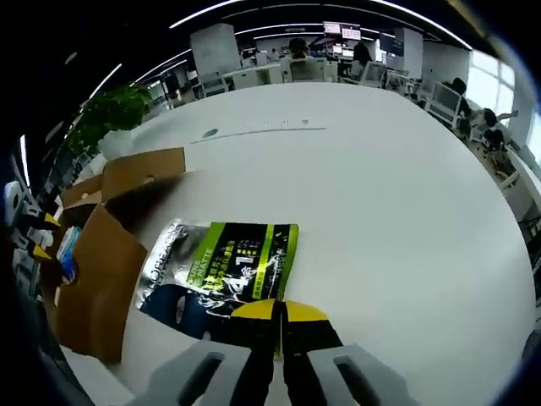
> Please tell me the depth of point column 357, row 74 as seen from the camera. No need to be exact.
approximately 1616 millimeters
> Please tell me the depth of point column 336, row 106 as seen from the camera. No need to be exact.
approximately 391 millimeters
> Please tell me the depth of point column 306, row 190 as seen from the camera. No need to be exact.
approximately 201 millimeters
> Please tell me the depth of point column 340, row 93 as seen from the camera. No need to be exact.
approximately 497 millimeters
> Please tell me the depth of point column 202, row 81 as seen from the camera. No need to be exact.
approximately 2235 millimeters
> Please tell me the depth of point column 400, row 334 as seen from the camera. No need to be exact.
approximately 93 millimeters
